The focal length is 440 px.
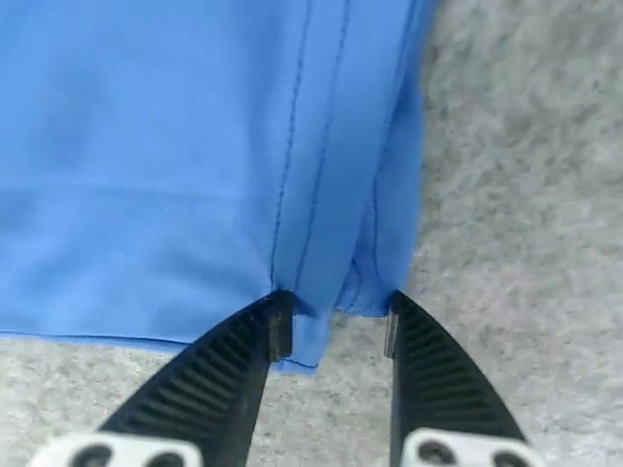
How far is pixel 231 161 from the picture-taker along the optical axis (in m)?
0.108

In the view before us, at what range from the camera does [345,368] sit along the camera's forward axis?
0.492 feet

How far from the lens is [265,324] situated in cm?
11.5

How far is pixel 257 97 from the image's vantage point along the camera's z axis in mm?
100

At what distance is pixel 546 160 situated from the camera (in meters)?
0.103

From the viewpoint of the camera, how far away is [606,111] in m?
0.095

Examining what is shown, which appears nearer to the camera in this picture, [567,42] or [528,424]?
[567,42]

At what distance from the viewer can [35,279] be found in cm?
13.5

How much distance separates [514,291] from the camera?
0.409ft

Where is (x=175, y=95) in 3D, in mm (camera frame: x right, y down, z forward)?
(-33, -32, 101)

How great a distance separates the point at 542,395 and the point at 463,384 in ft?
0.247

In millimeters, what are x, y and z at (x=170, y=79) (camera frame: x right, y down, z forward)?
(-34, -35, 100)

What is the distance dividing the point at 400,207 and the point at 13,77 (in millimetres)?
97

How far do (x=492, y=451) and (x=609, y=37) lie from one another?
8.2 cm

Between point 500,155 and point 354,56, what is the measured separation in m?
0.041

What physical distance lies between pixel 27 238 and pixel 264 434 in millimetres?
113

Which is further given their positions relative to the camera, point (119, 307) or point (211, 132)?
point (119, 307)

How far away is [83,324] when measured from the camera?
143 mm

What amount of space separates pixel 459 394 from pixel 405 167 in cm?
5.1

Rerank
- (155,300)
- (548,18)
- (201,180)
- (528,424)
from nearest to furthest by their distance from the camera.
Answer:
(548,18) → (201,180) → (155,300) → (528,424)

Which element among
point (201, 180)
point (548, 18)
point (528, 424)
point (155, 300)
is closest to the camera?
point (548, 18)

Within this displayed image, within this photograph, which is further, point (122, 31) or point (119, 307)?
point (119, 307)

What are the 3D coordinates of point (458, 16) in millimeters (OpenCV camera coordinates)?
(28, -44, 88)
